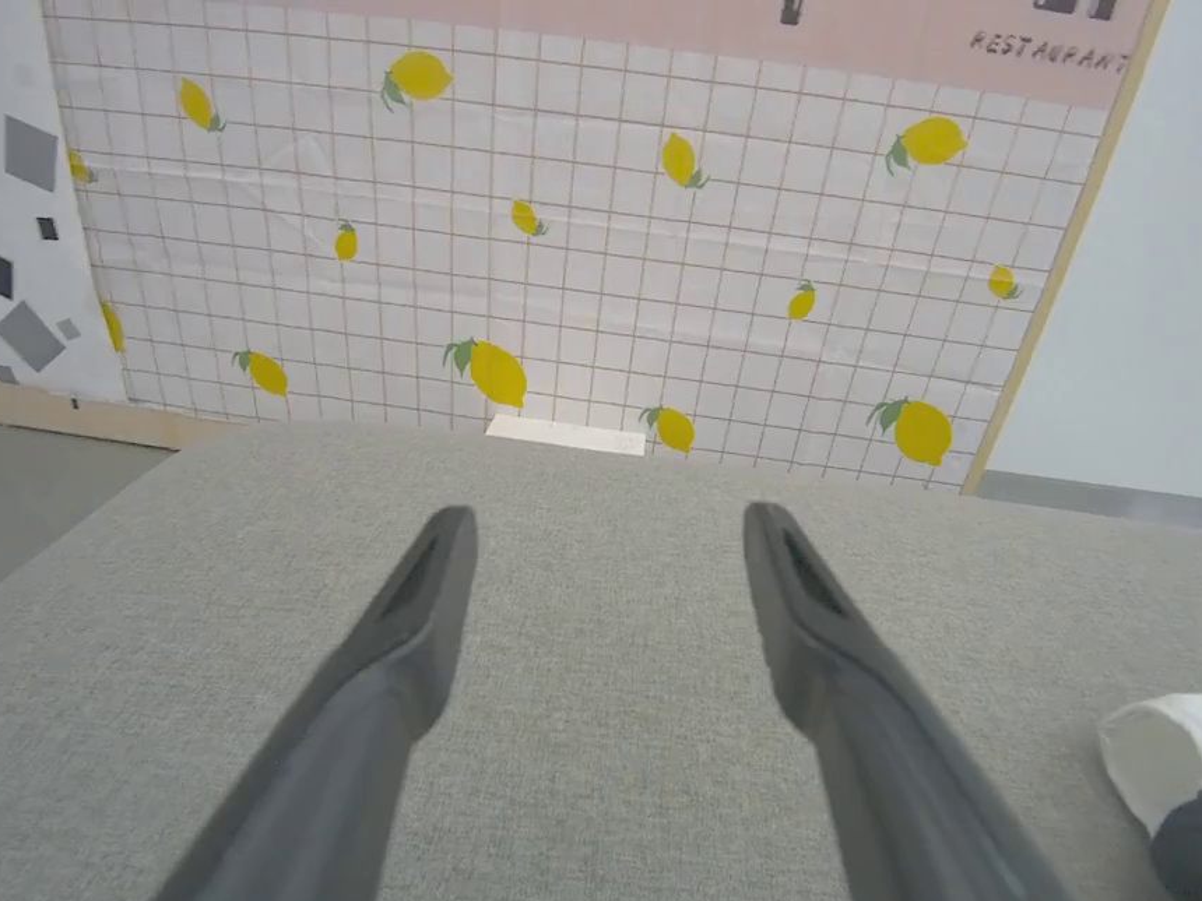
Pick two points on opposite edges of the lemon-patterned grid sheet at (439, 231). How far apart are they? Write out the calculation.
Real span ≈ 124.1 cm
Edges: (80, 194), (1042, 293)
Span in the image = √((1042 − 80)² + (293 − 194)²) = 967 px
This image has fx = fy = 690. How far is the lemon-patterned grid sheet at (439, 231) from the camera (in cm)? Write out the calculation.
Distance = focal length × real span ÷ span in the image = 690 × 124.1 ÷ 967 = 88.6 cm
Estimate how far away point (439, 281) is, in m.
0.903
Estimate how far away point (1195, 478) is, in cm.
109.7
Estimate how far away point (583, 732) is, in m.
0.249
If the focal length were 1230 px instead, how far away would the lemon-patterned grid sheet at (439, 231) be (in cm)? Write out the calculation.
Distance = focal length × real span ÷ span in the image = 1230 × 124.1 ÷ 967 = 157.9 cm
